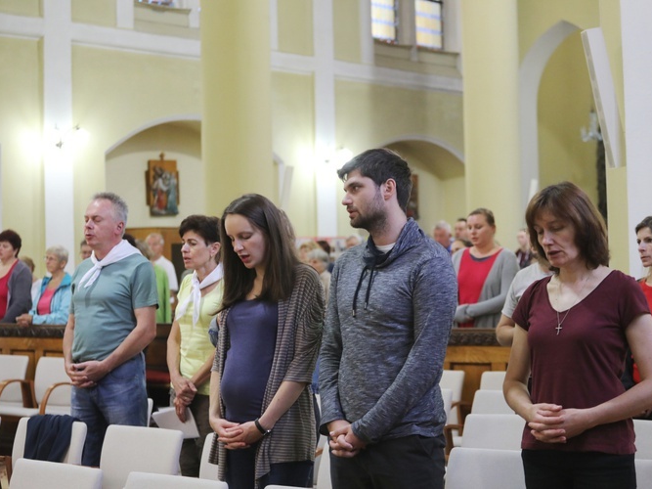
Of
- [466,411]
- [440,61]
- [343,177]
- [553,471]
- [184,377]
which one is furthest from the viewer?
[440,61]

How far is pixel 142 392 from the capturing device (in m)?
4.15

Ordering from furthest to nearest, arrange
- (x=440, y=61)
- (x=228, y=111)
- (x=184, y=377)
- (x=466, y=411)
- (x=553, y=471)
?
(x=440, y=61) → (x=228, y=111) → (x=466, y=411) → (x=184, y=377) → (x=553, y=471)

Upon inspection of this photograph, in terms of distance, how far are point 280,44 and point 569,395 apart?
1153 cm

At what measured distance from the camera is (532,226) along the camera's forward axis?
8.25ft

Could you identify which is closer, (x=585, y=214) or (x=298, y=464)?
(x=585, y=214)

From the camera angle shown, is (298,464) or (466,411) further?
(466,411)

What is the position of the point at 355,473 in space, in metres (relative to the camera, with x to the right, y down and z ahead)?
(0.08, 0.64, 2.60)

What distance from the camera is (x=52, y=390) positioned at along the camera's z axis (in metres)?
5.98

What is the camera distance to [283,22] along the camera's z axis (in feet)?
44.1

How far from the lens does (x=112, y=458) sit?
11.7 feet

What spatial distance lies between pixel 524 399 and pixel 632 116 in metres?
1.70

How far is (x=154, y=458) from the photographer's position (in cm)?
342

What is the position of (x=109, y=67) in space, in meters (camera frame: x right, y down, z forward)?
(-2.73, -2.23, 11.84)

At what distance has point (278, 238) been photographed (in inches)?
119

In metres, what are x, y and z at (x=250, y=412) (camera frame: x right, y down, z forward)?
(-0.24, 0.53, 2.98)

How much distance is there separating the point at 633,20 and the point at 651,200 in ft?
2.39

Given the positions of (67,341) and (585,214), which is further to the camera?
(67,341)

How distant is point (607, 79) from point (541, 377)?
7.32 feet

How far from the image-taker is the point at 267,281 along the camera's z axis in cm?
302

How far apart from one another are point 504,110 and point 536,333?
7.03 metres

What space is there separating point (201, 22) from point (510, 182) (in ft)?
11.2

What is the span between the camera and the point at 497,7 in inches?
365
